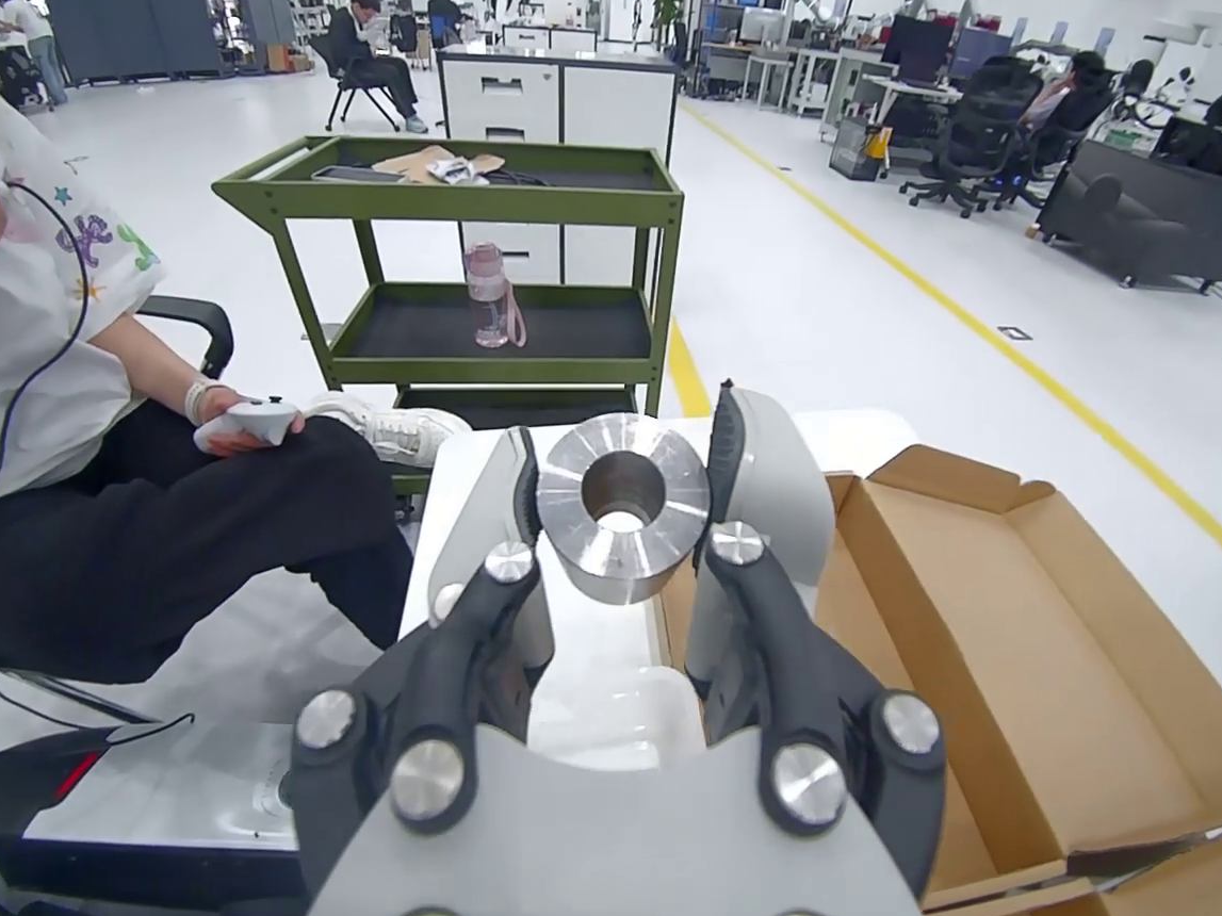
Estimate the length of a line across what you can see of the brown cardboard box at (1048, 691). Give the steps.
Physical size ≈ 33.2 cm
Edges: (961, 459), (1116, 872)
Size in the image = √((1116 − 961)² + (872 − 459)²) = 441 px
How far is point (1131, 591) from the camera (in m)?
0.44
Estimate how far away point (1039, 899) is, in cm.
24.5
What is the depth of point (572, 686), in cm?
40.0
